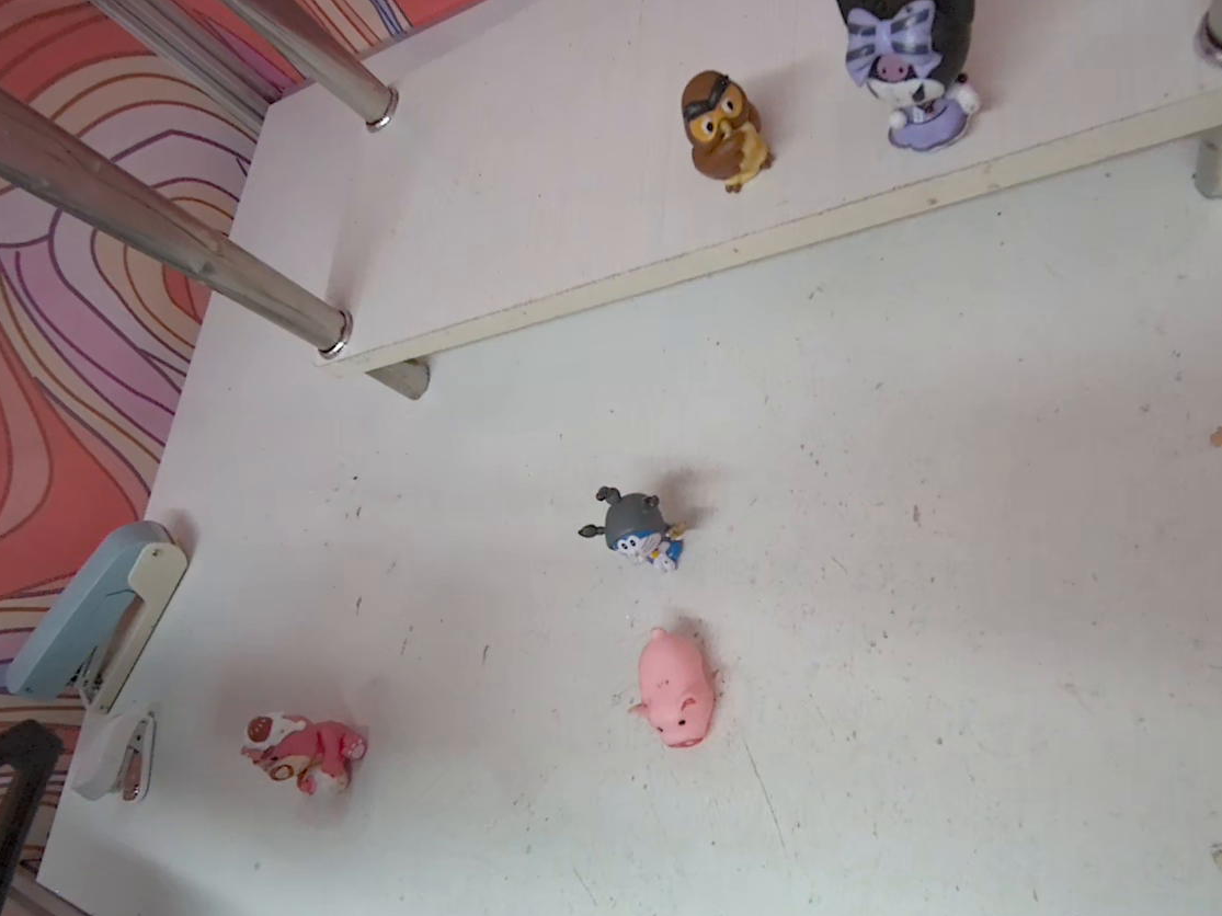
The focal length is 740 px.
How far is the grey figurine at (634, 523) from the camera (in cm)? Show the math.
Physical size ≈ 4.3 cm
Opposite edges: (606, 510), (682, 546)
Size in pixels = √((682 - 606)² + (546 - 510)²) = 84 px
Depth = focal length · physical size / size in pixels = 740 · 4.3 / 84 = 37.9 cm
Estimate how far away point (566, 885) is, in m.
0.361
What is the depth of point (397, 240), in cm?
45.7
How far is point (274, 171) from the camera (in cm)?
71.8
